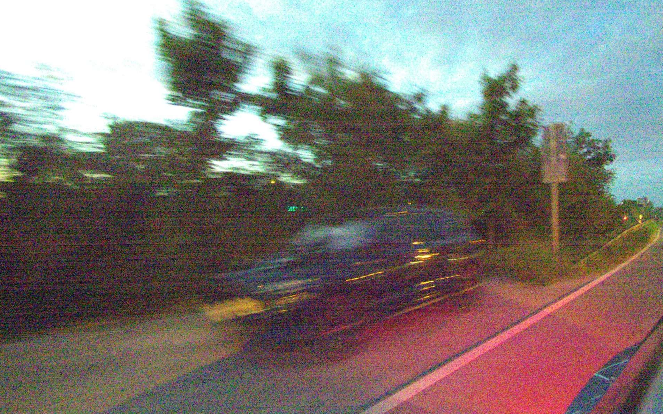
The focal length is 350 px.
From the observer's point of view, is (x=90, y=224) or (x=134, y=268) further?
(x=134, y=268)

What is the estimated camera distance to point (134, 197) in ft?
24.5

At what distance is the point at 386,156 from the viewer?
10163 mm

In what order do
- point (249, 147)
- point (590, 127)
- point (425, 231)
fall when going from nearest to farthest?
point (425, 231) → point (249, 147) → point (590, 127)

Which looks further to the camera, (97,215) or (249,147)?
(249,147)

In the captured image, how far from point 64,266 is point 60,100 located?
11.5 ft

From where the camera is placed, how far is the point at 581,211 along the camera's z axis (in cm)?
1749

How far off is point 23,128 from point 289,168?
5.61 m

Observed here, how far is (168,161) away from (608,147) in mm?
24582

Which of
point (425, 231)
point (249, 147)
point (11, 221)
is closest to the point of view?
point (425, 231)

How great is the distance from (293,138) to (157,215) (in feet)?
10.5

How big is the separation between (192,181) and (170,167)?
638mm

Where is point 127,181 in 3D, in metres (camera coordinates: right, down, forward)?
(-4.28, -0.51, 7.20)

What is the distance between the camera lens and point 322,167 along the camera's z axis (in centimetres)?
1006

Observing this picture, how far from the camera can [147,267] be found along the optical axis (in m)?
7.22

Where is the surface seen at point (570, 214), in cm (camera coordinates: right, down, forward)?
(1182, 34, 1729)

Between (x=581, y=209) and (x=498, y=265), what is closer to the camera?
(x=498, y=265)

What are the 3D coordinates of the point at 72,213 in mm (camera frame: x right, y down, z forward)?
(-5809, 133, 7695)

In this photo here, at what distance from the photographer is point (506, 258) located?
935cm

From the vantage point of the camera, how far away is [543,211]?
1670 centimetres

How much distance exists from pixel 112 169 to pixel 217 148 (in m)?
2.61

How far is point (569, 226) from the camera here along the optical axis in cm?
1622

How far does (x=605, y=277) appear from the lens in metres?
7.78
